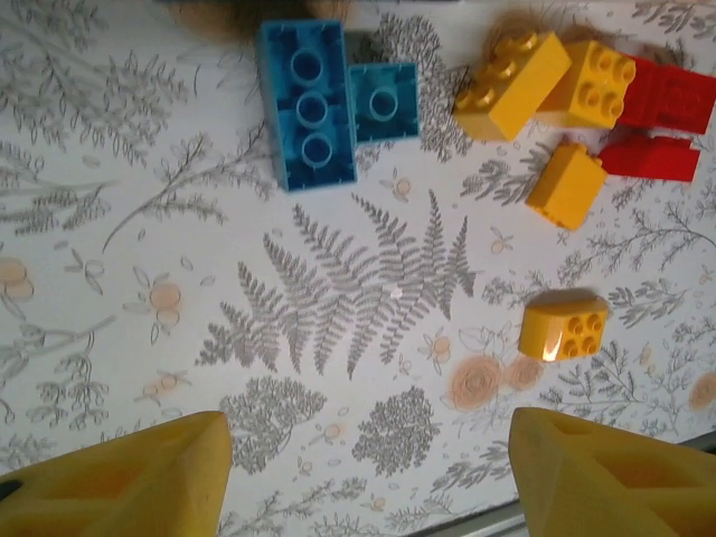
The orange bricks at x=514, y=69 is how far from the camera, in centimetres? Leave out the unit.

19.6

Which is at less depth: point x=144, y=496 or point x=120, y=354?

point x=144, y=496

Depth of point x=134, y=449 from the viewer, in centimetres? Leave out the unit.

7.3

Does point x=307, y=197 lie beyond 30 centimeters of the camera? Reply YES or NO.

NO

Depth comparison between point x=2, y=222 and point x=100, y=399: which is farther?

point x=100, y=399

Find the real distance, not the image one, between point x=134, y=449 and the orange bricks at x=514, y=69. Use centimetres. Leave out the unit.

20.3

